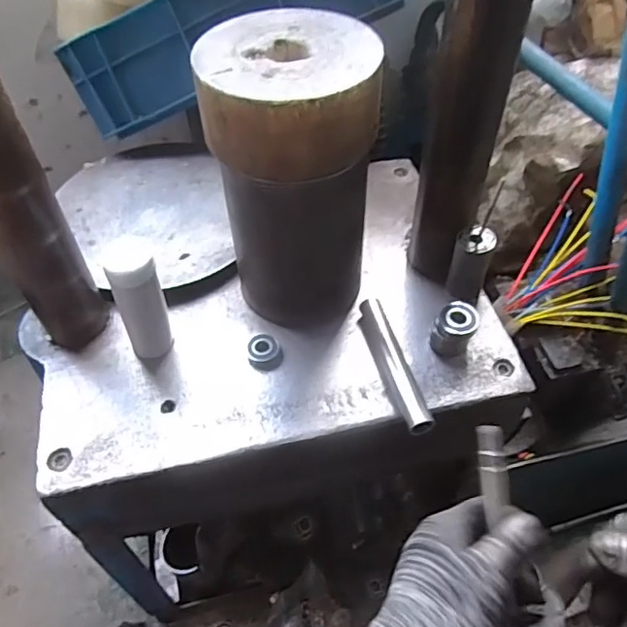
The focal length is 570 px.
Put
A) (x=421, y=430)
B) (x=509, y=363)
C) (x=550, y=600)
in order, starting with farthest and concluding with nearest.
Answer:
1. (x=509, y=363)
2. (x=421, y=430)
3. (x=550, y=600)

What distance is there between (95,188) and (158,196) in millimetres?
79

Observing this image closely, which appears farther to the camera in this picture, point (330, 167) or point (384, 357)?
point (384, 357)

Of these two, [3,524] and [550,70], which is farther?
[3,524]

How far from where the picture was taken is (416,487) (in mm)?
785

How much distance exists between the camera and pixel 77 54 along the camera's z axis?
2.282ft

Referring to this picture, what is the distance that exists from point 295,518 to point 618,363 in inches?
18.34

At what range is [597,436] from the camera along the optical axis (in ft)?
2.307

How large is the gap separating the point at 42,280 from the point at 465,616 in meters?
0.438

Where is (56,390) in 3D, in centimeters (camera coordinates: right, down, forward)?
(-24.8, 7.5, 55.3)

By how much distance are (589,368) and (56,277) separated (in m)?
0.584

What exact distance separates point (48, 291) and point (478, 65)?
0.423m

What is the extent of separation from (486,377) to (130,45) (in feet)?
1.844

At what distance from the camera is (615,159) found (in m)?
0.577

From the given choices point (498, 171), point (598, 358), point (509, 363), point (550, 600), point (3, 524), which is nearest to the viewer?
point (550, 600)

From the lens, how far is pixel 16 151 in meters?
0.446

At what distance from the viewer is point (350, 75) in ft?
1.385

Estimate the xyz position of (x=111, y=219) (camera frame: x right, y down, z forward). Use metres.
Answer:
(-0.237, -0.109, 0.673)

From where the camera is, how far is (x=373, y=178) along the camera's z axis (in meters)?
0.755

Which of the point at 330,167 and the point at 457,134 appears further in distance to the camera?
the point at 457,134

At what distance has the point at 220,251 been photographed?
2.102 ft

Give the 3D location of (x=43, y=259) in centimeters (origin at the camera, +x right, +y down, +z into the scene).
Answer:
(-24.0, -4.8, 51.0)

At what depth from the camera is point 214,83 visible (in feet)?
1.370
